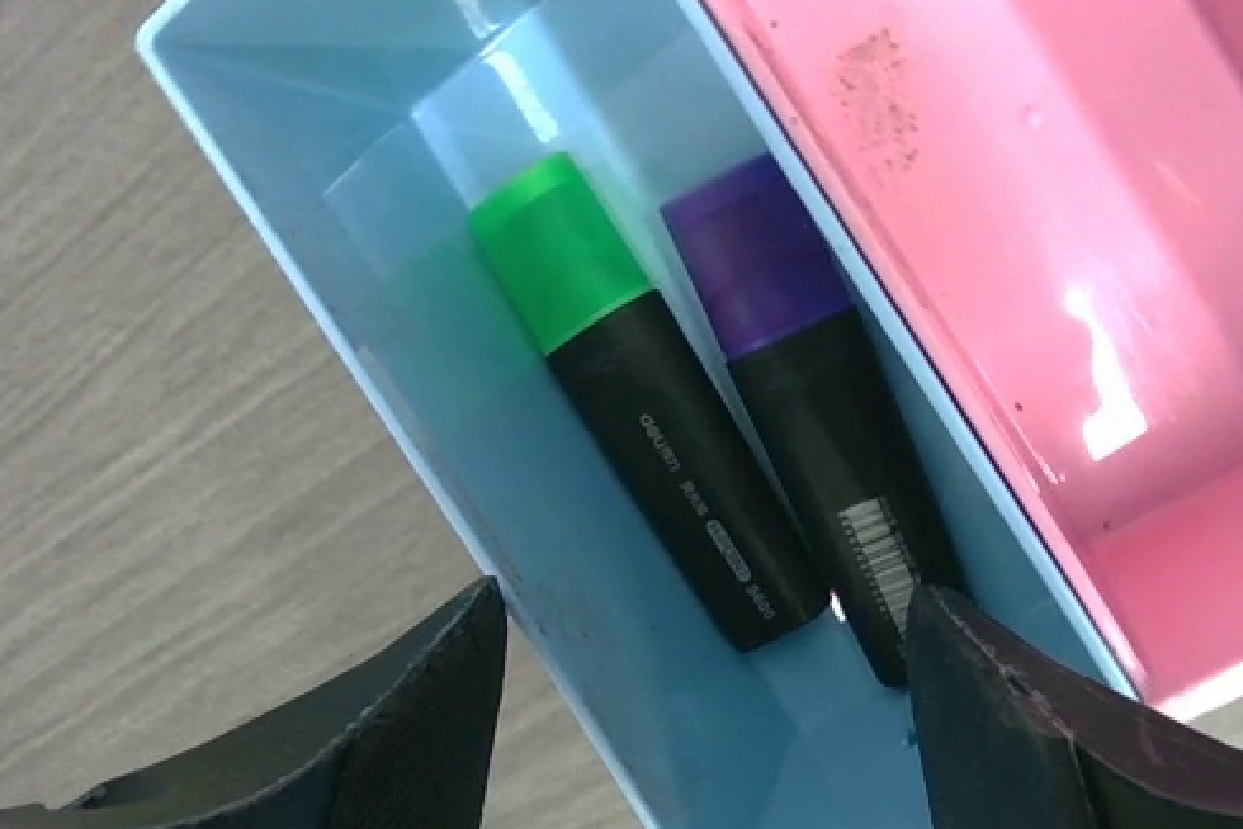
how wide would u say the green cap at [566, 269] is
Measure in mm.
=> 25 millimeters
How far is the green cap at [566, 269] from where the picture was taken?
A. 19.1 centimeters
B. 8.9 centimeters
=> A
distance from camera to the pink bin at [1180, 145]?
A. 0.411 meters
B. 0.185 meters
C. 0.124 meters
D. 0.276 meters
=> B
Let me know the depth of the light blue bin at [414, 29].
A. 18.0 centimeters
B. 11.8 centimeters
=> A
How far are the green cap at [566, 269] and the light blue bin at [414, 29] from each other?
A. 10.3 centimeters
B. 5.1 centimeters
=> B
